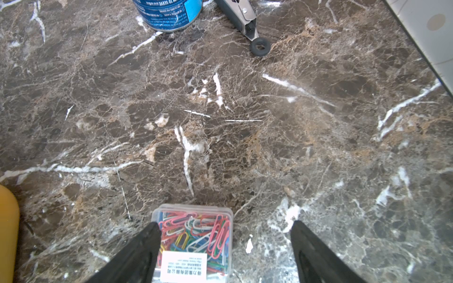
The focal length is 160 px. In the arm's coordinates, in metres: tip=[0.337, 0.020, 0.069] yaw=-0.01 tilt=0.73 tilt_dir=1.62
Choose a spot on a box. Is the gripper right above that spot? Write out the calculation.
Box: pixel (195, 227)
Spot straight below the gripper: (229, 218)
Gap right in the image ≈ -0.028 m
Gap up in the image ≈ -0.006 m
Image right, in the arm's axes = (cos(yaw), sin(yaw)) = (cos(-0.01), sin(-0.01)) = (1.000, -0.010)
Image up, in the arm's axes = (-sin(yaw), cos(yaw)) = (0.010, 1.000)
Move = gap right × image right + gap up × image up = -0.028 × (1.000, -0.010) + (-0.006) × (0.010, 1.000) = (-0.028, -0.006) m
New position = tip + move = (0.337, 0.020) + (-0.028, -0.006) = (0.309, 0.014) m
Length of the move = √((-0.028)² + (-0.006)²) = 0.029 m
Lined up (within 0.02 m)? 0.029 ≥ 0.02, so no
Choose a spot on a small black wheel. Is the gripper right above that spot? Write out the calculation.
Small black wheel: pixel (260, 45)
Spot straight below the gripper: (229, 218)
Gap right in the image ≈ 0.035 m
Gap up in the image ≈ 0.175 m
Image right, in the arm's axes = (cos(yaw), sin(yaw)) = (cos(-0.01), sin(-0.01)) = (1.000, -0.010)
Image up, in the arm's axes = (-sin(yaw), cos(yaw)) = (0.010, 1.000)
Move = gap right × image right + gap up × image up = 0.035 × (1.000, -0.010) + 0.175 × (0.010, 1.000) = (0.037, 0.175) m
New position = tip + move = (0.337, 0.020) + (0.037, 0.175) = (0.374, 0.195) m
Length of the move = √(0.037² + 0.175²) = 0.179 m
Lined up (within 0.02 m)? 0.179 ≥ 0.02, so no
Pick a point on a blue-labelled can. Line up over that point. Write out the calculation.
Blue-labelled can: pixel (169, 16)
Spot straight below the gripper: (229, 218)
Gap right in the image ≈ -0.070 m
Gap up in the image ≈ 0.200 m
Image right, in the arm's axes = (cos(yaw), sin(yaw)) = (cos(-0.01), sin(-0.01)) = (1.000, -0.010)
Image up, in the arm's axes = (-sin(yaw), cos(yaw)) = (0.010, 1.000)
Move = gap right × image right + gap up × image up = -0.070 × (1.000, -0.010) + 0.200 × (0.010, 1.000) = (-0.068, 0.201) m
New position = tip + move = (0.337, 0.020) + (-0.068, 0.201) = (0.269, 0.221) m
Length of the move = √((-0.068)² + 0.201²) = 0.212 m
Lined up to begin with (within 0.02 m)? 0.212 ≥ 0.02, so no
